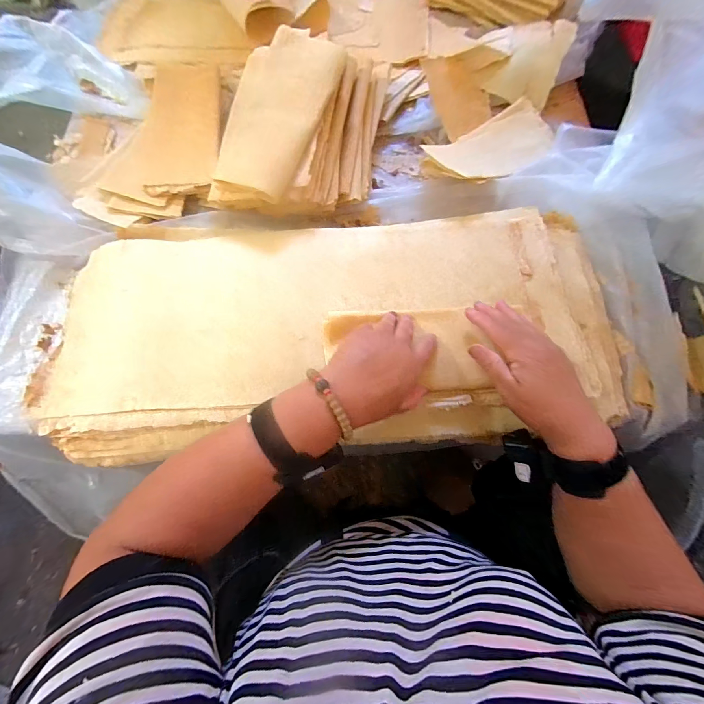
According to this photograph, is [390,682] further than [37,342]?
No

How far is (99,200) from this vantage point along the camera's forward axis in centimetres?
49.0

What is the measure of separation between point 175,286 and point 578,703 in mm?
553

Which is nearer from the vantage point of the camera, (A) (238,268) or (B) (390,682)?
(B) (390,682)

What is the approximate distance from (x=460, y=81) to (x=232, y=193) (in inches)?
17.80

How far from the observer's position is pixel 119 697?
0.173 m

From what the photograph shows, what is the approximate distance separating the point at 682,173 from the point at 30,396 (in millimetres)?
893

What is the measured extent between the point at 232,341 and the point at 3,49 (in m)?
0.758

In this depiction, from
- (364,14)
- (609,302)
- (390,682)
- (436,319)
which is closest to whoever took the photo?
(390,682)

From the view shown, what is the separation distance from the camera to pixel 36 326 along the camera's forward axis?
46.4 centimetres

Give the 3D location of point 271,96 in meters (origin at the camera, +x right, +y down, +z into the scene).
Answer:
(-0.118, -0.371, 0.447)

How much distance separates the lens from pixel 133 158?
0.510m

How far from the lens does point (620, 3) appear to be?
399 mm

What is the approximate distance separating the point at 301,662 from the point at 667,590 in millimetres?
334

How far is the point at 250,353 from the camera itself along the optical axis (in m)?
0.395

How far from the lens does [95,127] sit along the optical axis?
1.901ft

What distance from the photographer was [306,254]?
0.442m

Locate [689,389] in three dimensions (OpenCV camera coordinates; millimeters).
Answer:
(438, 49, 399)

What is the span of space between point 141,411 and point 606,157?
2.315ft

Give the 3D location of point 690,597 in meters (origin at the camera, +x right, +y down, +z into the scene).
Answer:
(0.303, 0.220, 0.276)

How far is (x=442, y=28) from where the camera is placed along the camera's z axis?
0.615 metres

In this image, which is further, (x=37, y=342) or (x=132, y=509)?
(x=37, y=342)

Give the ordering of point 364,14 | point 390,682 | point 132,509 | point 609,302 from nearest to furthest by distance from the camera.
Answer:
point 390,682 < point 132,509 < point 609,302 < point 364,14
